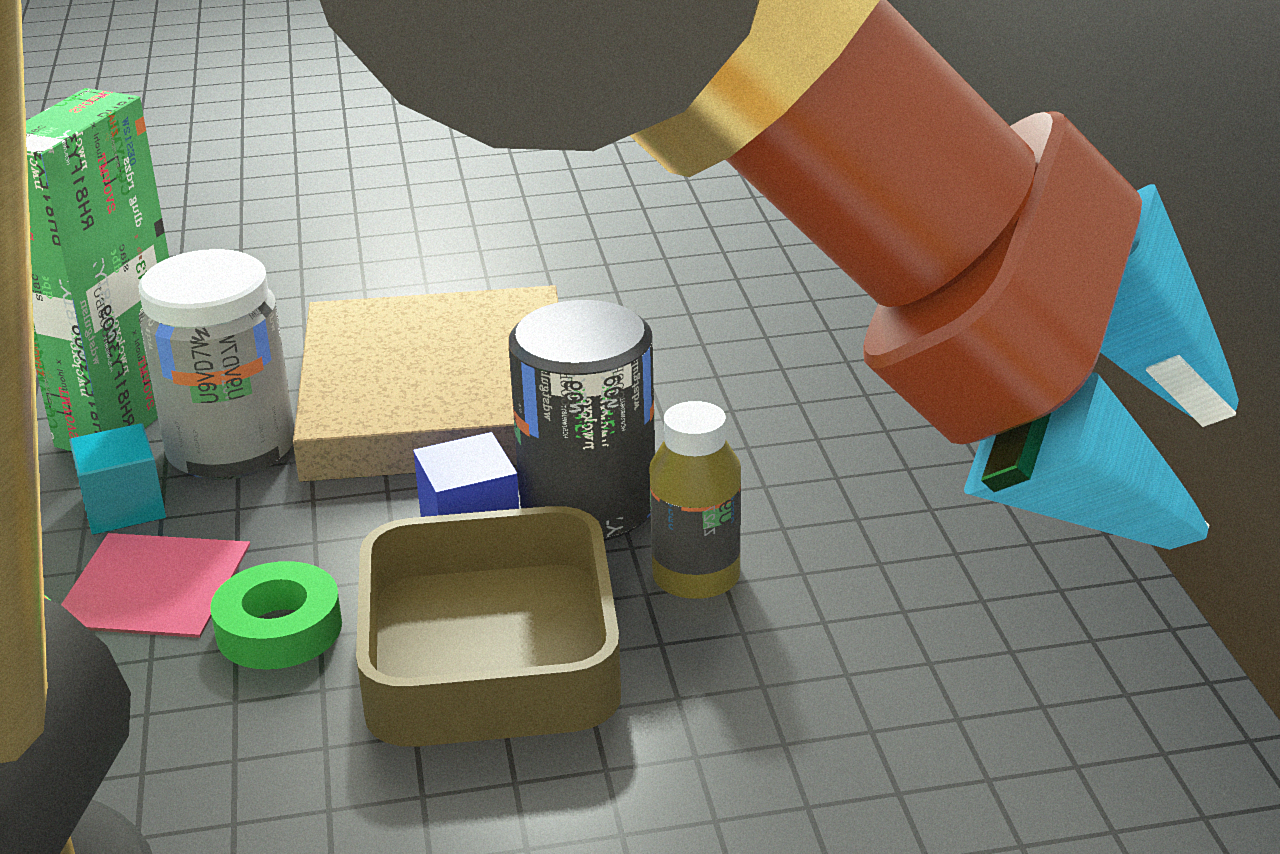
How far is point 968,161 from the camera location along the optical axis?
44.4 cm

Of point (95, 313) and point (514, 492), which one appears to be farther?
point (95, 313)

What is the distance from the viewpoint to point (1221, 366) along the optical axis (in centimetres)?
51.4

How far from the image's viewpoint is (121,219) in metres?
1.002

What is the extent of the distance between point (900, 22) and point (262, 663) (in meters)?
0.535

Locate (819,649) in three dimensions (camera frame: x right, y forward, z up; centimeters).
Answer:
(8.7, 87.2, -10.8)

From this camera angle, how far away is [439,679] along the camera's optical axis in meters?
0.804

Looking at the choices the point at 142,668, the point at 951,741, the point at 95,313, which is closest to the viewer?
the point at 951,741

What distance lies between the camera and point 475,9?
0.395 meters

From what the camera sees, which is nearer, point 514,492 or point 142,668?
point 142,668

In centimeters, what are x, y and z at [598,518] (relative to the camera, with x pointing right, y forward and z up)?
(-2.2, 93.9, -4.8)

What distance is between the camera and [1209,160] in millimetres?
1023

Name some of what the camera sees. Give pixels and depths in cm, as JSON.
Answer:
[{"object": "box", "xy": [405, 378], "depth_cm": 104.7}]

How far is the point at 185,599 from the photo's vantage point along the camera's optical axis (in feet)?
3.001

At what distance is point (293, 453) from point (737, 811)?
1.251ft

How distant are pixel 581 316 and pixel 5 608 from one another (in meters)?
0.403

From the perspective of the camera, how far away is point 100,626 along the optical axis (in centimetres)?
89.8

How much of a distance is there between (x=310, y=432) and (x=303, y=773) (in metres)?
0.248
